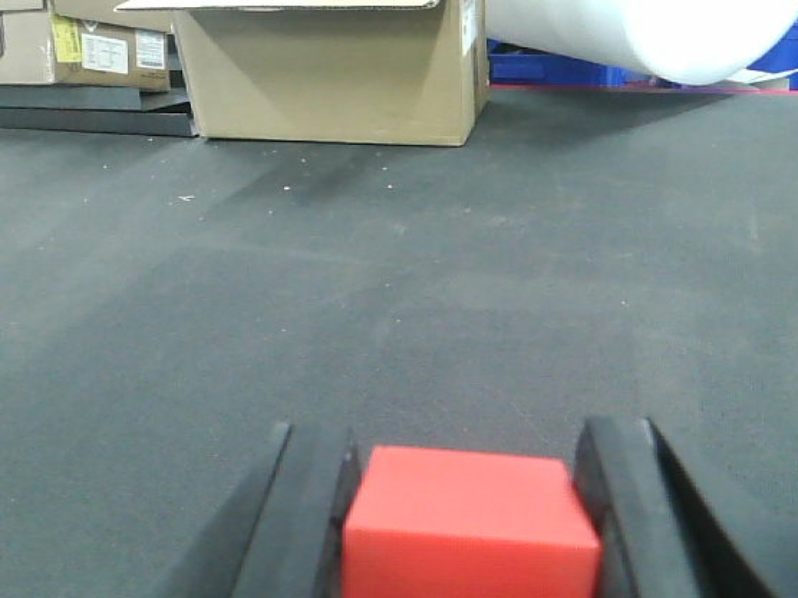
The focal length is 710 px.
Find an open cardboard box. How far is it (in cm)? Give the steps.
Position in the image: (332, 75)
Edge pixels: (178, 50), (485, 50)
Apparent size = 485 - 178 = 307 px
True size ≈ 47.2 cm
Distance from the camera = focal length × true size / apparent size = 710 × 47.2 / 307 = 109.2 cm
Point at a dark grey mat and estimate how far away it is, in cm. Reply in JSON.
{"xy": [574, 271], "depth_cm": 72.4}
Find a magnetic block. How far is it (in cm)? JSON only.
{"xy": [472, 542], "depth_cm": 8.8}
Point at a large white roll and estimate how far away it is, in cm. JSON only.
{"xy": [675, 3], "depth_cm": 102.4}
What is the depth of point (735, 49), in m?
1.128
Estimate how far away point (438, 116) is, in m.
1.063
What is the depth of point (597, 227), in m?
0.810
